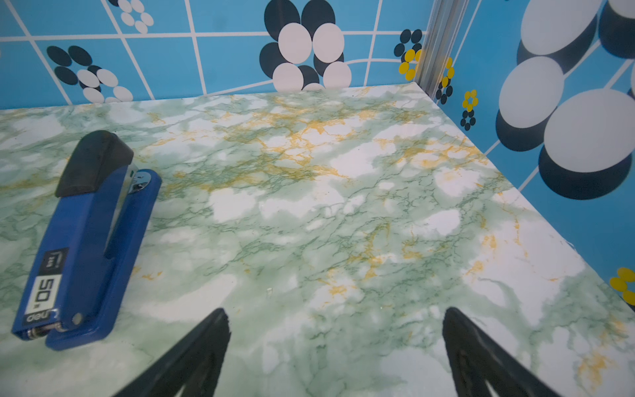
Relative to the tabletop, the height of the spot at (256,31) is 70 mm.
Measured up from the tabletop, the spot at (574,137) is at 43 mm.
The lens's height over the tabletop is 175 mm.
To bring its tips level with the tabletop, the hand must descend 71 mm.
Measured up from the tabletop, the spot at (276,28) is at 73 mm.
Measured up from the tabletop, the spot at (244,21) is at 82 mm.
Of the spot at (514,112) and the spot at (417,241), the spot at (417,241) is lower.
